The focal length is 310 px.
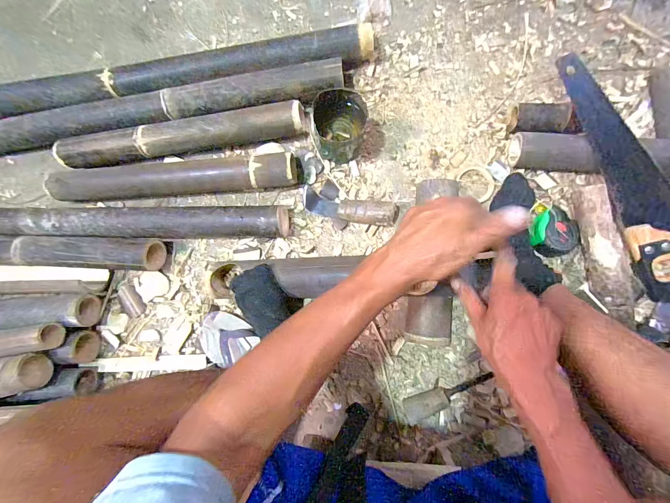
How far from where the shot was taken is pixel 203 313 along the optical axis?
0.654 meters

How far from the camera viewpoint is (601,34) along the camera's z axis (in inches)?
24.41

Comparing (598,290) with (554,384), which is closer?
(554,384)

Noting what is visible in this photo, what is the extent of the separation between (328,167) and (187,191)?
1.012 ft

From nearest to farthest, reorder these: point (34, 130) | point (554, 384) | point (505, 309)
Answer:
point (554, 384) < point (505, 309) < point (34, 130)

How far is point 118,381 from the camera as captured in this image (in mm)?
663

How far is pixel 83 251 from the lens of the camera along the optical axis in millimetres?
596

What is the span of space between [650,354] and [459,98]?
532 millimetres

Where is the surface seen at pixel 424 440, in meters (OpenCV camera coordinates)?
(0.167, 0.352, 0.582)

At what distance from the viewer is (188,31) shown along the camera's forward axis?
0.704 meters

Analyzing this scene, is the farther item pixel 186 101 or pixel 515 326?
pixel 186 101

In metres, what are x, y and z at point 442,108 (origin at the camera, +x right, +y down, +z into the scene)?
(0.224, -0.298, 0.646)

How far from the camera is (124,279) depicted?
688 mm

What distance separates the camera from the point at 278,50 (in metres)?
0.615

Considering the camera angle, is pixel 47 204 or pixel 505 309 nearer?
pixel 505 309

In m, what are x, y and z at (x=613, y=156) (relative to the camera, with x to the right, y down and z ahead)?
(0.478, -0.163, 0.533)

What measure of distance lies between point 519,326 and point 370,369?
346mm

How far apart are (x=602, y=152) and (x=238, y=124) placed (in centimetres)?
67.4

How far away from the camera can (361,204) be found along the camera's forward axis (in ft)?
2.002

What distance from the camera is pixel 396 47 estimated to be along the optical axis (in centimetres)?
66.0

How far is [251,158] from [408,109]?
341mm

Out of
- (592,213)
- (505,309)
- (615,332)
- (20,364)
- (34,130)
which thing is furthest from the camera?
(34,130)

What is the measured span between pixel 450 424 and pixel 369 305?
16.63 inches
